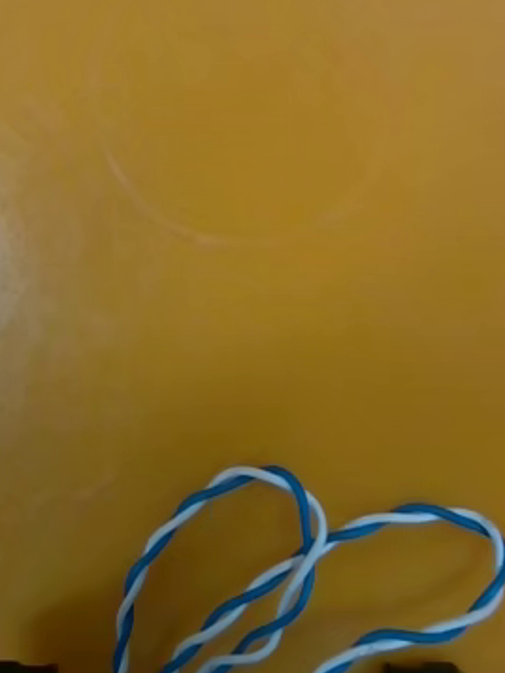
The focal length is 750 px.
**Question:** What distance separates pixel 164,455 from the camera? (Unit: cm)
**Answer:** 9.4

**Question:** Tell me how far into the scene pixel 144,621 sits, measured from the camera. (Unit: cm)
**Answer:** 10.2

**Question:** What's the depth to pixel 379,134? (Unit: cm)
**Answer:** 8.0

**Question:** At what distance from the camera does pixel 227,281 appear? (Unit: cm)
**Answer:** 8.6

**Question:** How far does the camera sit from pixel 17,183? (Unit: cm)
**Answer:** 8.4

